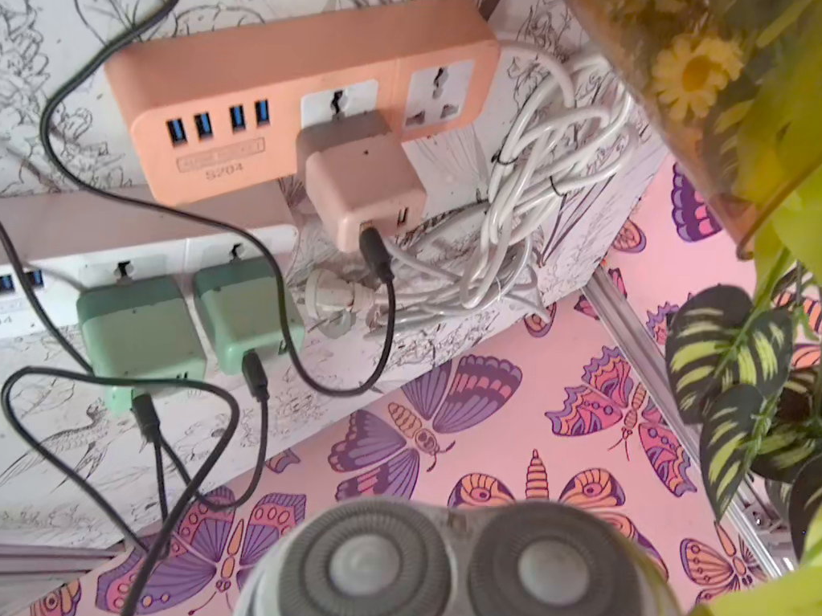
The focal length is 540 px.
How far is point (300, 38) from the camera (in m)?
0.215
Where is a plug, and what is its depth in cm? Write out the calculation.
Location: (358, 173)
Edge pixels: (331, 121), (387, 235)
Apparent size = sqrt((387 - 331)^2 + (235 - 121)^2) = 127 px
Actual size ≈ 5.1 cm
Depth = focal length * actual size / apparent size = 540 * 5.1 / 127 = 21.7 cm
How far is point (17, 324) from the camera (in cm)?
23.0
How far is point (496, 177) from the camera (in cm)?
39.9
